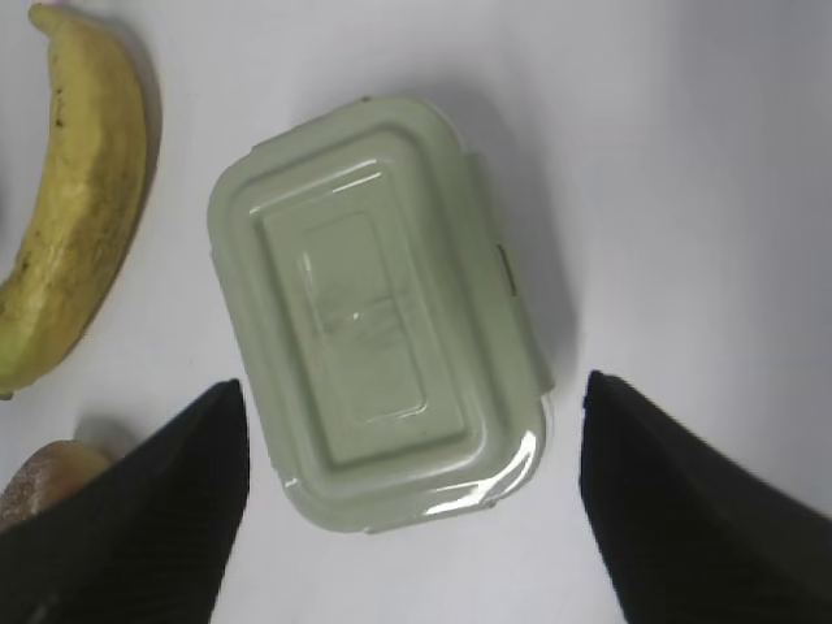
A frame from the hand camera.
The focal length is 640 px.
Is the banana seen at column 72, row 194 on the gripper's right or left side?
left
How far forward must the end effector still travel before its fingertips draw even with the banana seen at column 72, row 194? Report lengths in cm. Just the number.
17.5
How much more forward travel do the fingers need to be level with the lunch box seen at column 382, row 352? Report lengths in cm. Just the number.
8.5
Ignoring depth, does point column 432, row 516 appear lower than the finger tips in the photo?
yes
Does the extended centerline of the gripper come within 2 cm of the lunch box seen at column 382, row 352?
no
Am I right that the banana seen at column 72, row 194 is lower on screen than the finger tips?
no
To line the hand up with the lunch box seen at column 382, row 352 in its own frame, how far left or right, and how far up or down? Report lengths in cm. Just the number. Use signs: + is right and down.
[-0.9, 3.4]
